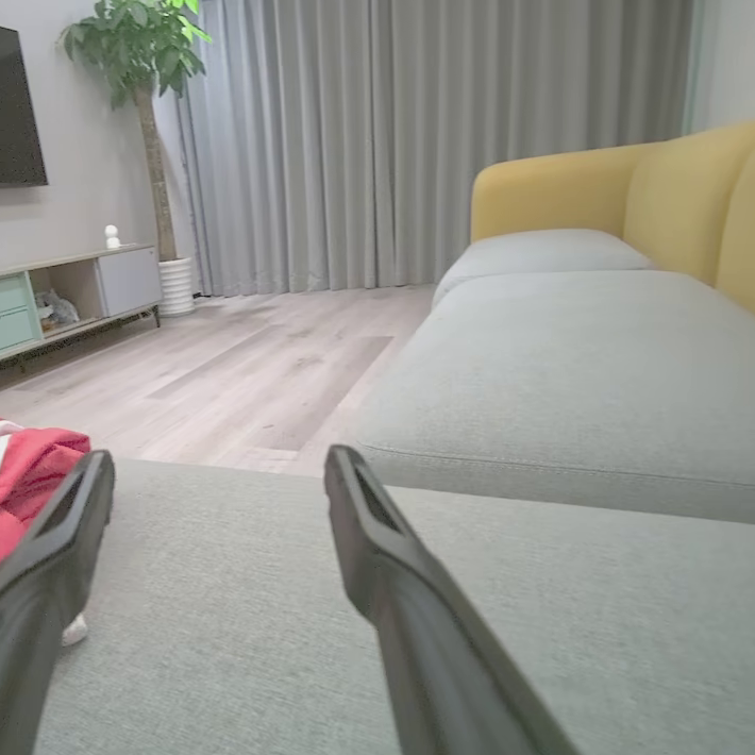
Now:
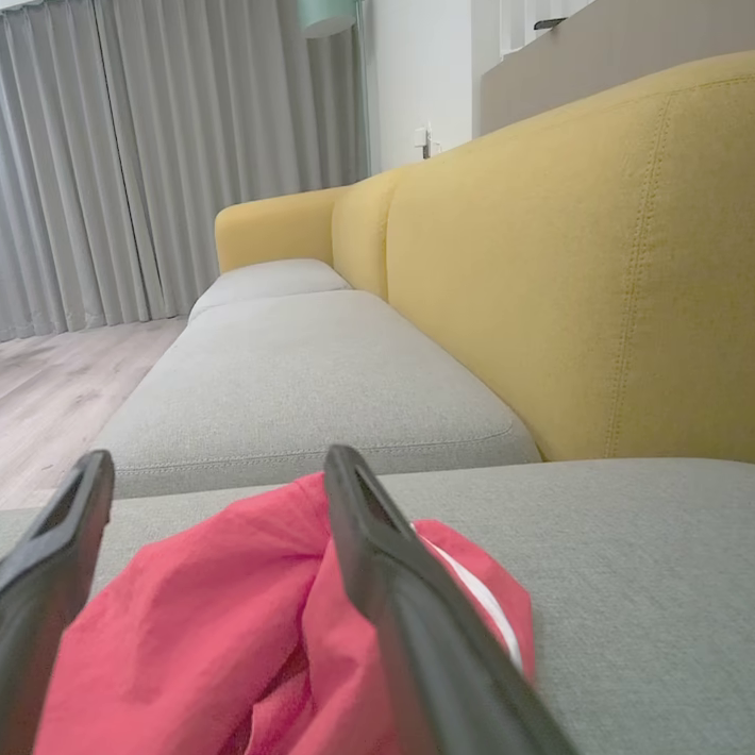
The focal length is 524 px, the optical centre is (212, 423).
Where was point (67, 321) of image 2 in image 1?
[290, 282]
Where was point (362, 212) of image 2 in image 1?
[687, 174]
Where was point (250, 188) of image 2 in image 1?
[521, 146]
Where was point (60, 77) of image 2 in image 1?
[321, 25]
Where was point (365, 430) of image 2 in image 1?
[739, 459]
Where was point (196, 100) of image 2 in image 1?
[470, 42]
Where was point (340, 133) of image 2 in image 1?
[653, 77]
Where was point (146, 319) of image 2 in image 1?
[372, 286]
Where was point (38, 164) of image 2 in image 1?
[287, 119]
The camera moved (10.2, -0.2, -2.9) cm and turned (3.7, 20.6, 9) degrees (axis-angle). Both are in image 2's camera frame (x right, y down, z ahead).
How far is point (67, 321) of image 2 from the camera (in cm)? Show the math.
Same point in image 1: (290, 282)
Lens distortion: small
With the camera's turn undone = (290, 282) rotated by (-3.7, -20.6, -9) degrees = (80, 320)
Parallax in x = 80 - 67 = 13 px
Pixels from centre = 80 - 212 = -132 px
Depth = (focal length × move right - pixels from centre × move ahead) / parallax = (524 × 10.2 - (-132) × (-2.9)) / 13 = (5344.8 - 382.8) / 13 = 4962 / 13 = 381.7 cm
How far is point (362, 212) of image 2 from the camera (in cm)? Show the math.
Same point in image 1: (687, 174)
Lens distortion: too large to triangulate
Depth ≈ 170.4 cm
